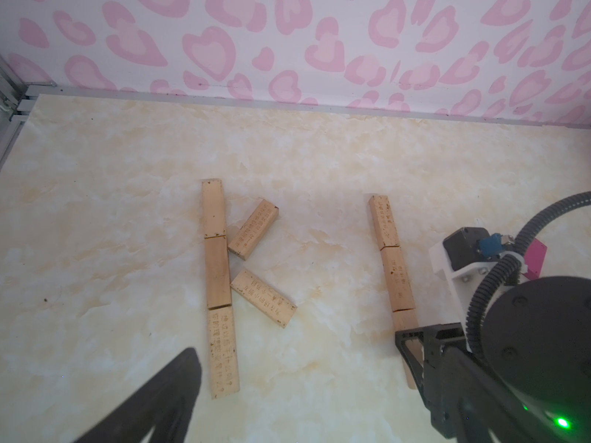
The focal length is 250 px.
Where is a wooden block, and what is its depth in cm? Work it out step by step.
Pixel: (215, 211)
Edge pixels: (212, 179), (214, 236)
Span in the image = √((214 − 212)² + (236 − 179)²) = 57 px
Actual span ≈ 7.6 cm
Distance = focal length × actual span / span in the image = 250 × 7.6 / 57 = 33.3 cm
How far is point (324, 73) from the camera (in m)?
0.43
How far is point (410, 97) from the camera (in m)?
0.49
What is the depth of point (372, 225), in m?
0.36
